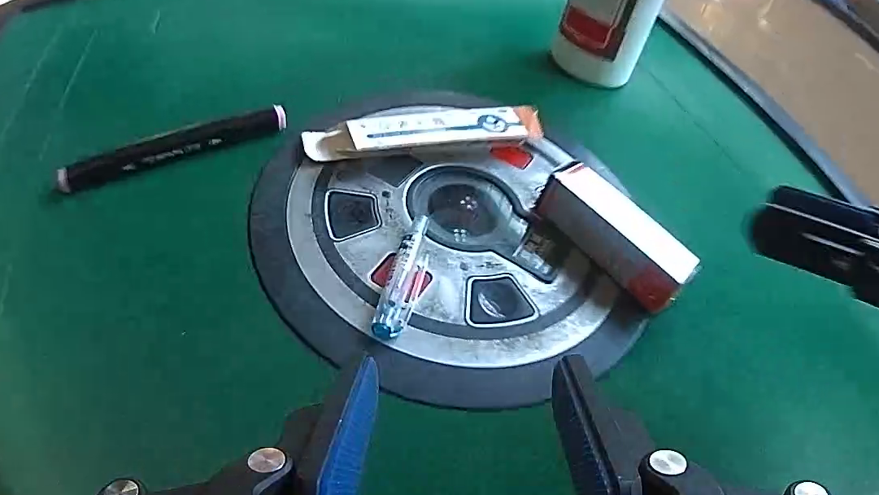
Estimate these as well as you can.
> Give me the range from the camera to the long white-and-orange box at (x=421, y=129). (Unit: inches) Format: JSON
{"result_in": 11.4}
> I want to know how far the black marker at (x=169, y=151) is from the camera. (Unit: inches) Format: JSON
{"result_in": 9.9}
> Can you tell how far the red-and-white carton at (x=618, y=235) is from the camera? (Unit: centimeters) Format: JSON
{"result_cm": 25.3}
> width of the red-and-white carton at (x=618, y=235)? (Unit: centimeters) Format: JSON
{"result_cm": 3.9}
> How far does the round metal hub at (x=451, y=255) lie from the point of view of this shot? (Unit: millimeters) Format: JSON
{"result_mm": 255}
